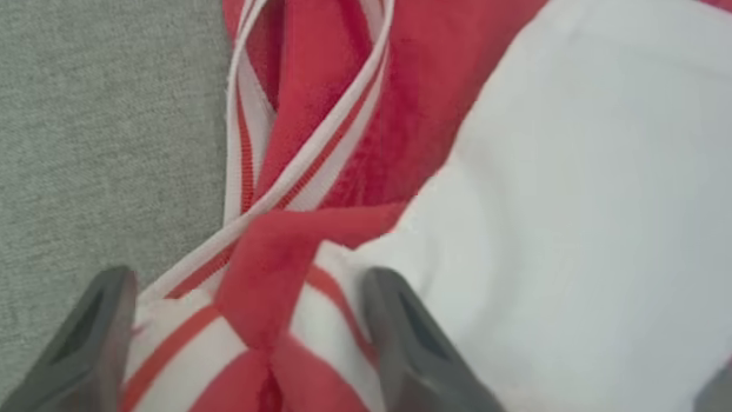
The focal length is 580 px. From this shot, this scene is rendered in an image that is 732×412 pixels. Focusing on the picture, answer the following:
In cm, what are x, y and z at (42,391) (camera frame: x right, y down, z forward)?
(-4.3, 2.5, 6.9)

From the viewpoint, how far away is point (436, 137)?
0.17 meters

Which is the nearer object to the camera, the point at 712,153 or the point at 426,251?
the point at 426,251

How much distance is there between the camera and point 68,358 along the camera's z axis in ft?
0.25

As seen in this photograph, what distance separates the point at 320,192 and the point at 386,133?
2.6 cm

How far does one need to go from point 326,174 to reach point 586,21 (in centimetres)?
7.2

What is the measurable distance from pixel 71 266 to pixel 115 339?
72mm

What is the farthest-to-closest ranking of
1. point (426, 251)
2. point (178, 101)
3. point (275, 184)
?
point (178, 101)
point (275, 184)
point (426, 251)

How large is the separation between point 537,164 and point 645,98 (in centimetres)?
3.1

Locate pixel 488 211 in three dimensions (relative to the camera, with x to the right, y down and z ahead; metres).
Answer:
(0.025, 0.001, 0.130)

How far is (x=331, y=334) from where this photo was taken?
0.355 feet

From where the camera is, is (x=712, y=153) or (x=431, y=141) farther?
(x=431, y=141)

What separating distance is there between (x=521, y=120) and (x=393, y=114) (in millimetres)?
35

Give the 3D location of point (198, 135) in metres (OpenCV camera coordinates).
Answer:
(-0.048, -0.021, 0.163)

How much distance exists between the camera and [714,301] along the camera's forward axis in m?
0.13

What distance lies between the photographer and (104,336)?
81 millimetres

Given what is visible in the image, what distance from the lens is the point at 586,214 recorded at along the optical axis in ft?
0.44

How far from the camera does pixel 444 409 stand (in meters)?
0.08

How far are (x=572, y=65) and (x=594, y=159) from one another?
2.5cm

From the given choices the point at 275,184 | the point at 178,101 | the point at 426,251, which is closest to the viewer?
the point at 426,251

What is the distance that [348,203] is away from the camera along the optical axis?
15.3 cm

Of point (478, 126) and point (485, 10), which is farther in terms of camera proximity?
point (485, 10)

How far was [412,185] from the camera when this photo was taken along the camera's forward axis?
16.1 cm
